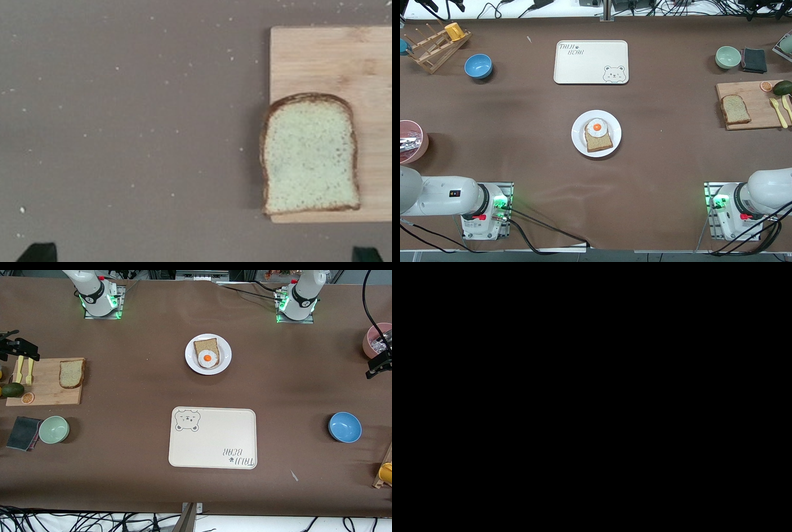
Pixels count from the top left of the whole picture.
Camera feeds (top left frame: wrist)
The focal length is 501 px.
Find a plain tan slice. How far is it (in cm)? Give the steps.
Position in the image: (310, 152)
Edge pixels: (260, 157), (356, 152)
Apparent size = √((356 - 260)² + (157 - 152)²) = 96 px
Physical size ≈ 10.8 cm
Distance = focal length · physical size / apparent size = 501 · 10.8 / 96 = 56.4 cm
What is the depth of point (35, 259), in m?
0.135
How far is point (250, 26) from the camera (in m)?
0.560
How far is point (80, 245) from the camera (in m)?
0.629
